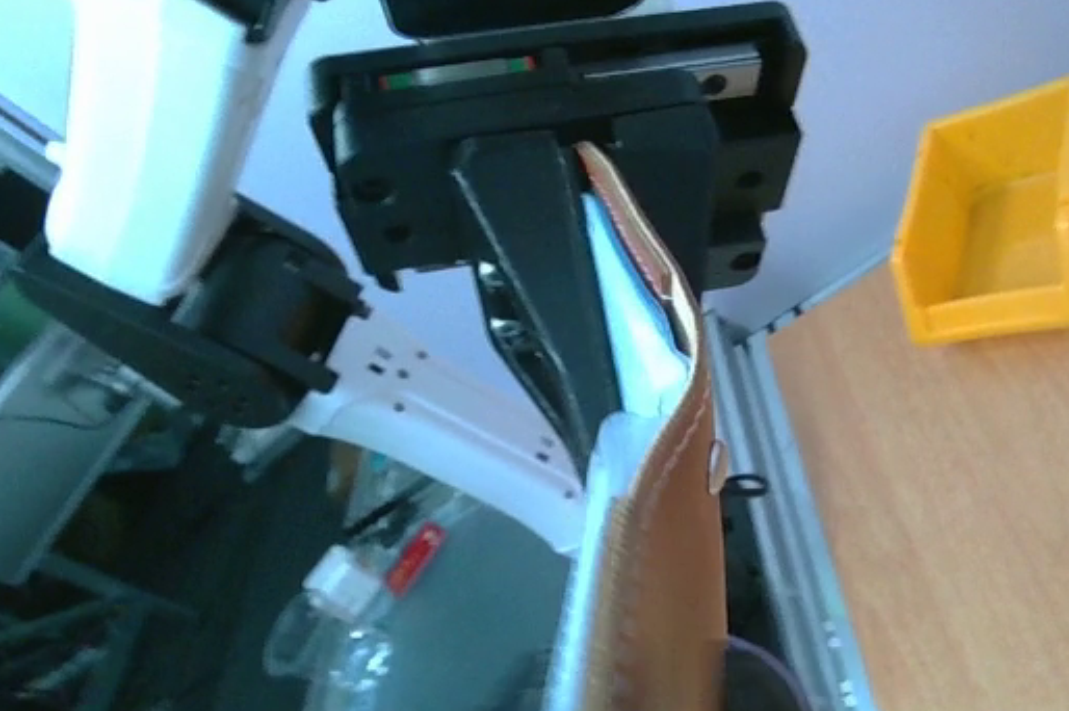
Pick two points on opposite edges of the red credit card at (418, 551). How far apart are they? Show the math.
Actual span ≈ 8.8 cm
Edge pixels: (391, 591), (438, 525)
Span in pixels = √((438 − 391)² + (591 − 525)²) = 81 px
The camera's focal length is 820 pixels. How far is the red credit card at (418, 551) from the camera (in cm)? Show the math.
Depth = focal length × actual span / span in pixels = 820 × 8.8 / 81 = 89.1 cm
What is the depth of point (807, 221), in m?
0.748
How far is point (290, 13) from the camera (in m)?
0.236
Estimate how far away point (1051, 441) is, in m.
0.509
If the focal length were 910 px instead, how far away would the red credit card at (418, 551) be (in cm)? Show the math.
Depth = focal length × actual span / span in pixels = 910 × 8.8 / 81 = 98.9 cm
